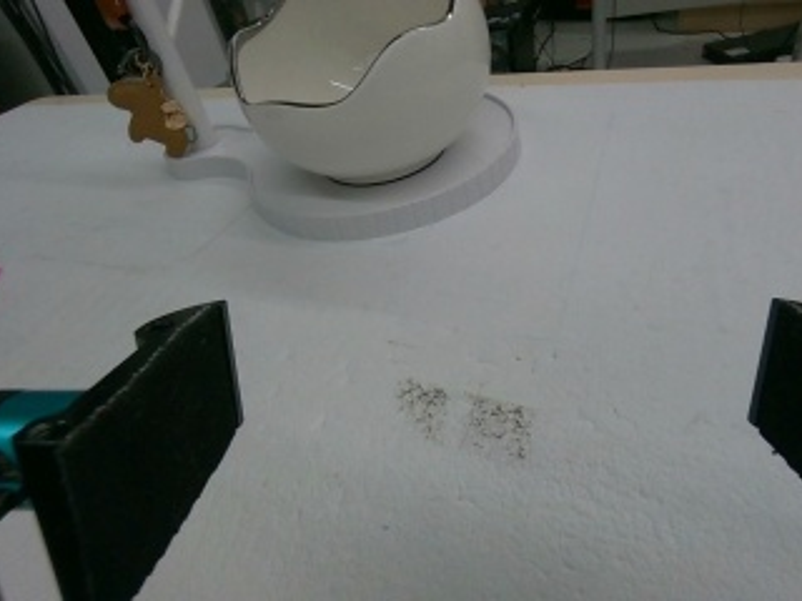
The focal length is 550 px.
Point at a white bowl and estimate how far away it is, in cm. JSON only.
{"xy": [364, 131], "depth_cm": 25.1}
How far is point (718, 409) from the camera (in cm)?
17.3
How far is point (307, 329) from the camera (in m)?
0.237
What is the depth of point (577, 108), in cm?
35.9
